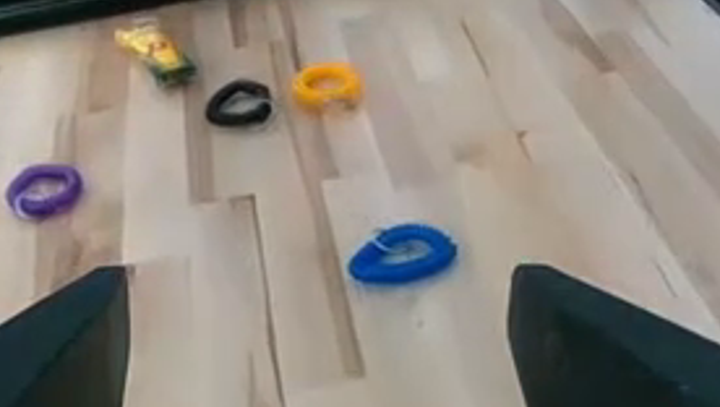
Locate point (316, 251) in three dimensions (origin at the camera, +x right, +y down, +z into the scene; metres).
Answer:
(-0.027, 0.028, 0.509)

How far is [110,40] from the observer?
0.716 meters

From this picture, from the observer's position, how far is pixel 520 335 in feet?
0.356

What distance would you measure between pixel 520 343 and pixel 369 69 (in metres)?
0.553

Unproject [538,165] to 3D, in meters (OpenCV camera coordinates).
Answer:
(0.110, -0.025, 0.550)

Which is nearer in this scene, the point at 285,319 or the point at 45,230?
the point at 285,319

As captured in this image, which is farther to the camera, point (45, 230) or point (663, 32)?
point (663, 32)

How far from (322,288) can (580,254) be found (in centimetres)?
14.5

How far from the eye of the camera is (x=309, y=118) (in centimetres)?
60.6

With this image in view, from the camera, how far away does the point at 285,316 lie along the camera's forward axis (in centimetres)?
47.3

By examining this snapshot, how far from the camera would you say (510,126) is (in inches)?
22.94

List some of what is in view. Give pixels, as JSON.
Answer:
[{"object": "black ring", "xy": [236, 105]}]

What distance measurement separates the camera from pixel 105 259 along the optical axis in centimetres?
51.6

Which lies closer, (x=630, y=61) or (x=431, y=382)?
(x=431, y=382)

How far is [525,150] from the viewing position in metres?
0.563

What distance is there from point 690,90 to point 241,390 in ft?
1.200

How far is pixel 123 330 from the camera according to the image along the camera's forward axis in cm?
10.2

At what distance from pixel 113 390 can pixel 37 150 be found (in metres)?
0.556
